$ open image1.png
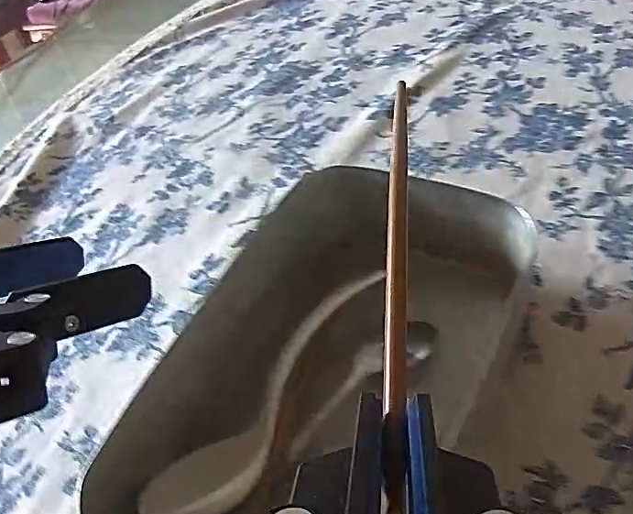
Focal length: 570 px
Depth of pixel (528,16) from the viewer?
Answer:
18.8 inches
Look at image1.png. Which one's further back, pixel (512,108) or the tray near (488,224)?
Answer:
pixel (512,108)
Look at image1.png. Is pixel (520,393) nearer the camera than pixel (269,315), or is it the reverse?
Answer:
pixel (520,393)
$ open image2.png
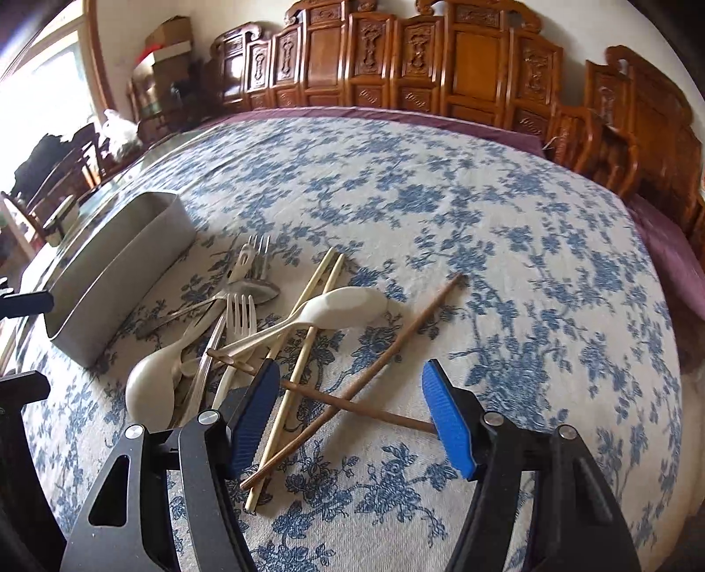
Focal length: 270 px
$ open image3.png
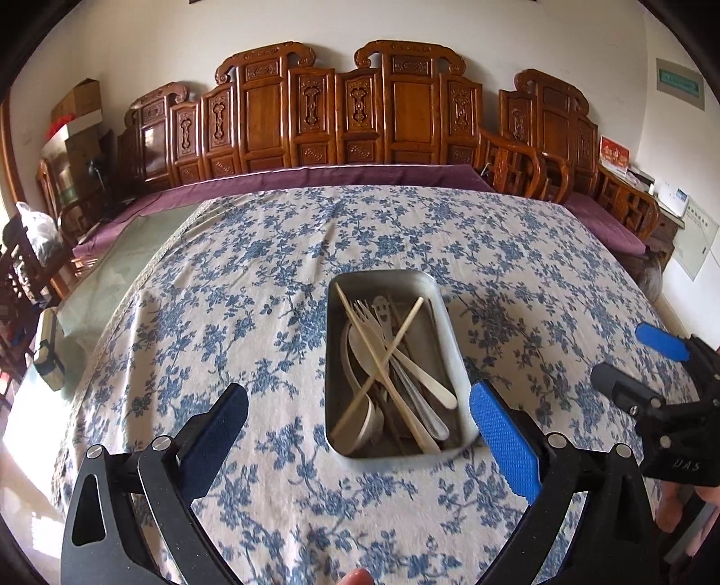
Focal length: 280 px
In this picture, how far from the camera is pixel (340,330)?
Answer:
11.2 inches
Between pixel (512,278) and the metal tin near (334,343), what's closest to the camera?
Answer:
the metal tin near (334,343)
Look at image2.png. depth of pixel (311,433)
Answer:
5.3 inches
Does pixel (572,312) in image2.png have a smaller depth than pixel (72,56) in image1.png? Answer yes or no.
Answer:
yes
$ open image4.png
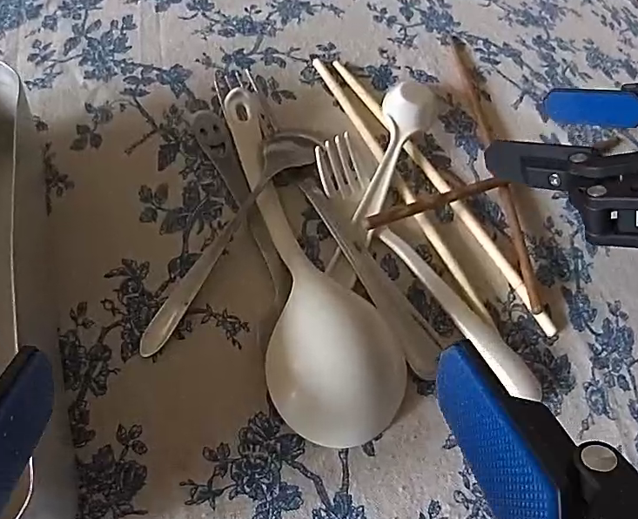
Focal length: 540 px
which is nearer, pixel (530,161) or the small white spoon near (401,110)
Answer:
pixel (530,161)
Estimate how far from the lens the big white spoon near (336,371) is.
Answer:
7.3 inches
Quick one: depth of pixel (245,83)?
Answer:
11.3 inches
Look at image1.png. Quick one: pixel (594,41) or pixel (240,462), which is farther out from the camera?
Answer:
pixel (594,41)
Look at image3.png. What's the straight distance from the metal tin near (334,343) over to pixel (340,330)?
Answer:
0.8 inches
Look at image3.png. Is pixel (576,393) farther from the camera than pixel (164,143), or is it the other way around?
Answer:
pixel (164,143)
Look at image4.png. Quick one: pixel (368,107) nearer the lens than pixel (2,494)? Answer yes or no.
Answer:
no
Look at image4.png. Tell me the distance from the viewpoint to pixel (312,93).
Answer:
11.4 inches
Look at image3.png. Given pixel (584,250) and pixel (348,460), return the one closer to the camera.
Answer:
pixel (348,460)
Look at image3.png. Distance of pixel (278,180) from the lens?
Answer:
40.4 inches
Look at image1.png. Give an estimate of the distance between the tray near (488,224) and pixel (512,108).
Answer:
6.6 inches
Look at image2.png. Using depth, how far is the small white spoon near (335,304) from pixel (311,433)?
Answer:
3.1 inches
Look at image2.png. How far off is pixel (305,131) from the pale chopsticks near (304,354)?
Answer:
18.5 inches
